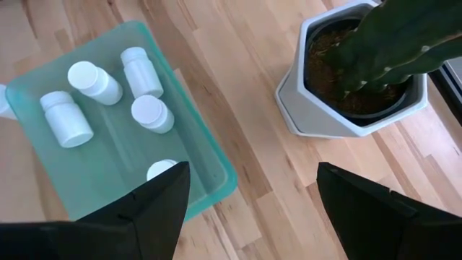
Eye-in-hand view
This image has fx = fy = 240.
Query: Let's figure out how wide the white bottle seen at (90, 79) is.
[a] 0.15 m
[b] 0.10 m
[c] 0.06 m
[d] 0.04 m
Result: d
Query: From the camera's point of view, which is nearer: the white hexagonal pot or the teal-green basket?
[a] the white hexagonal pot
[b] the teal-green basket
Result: a
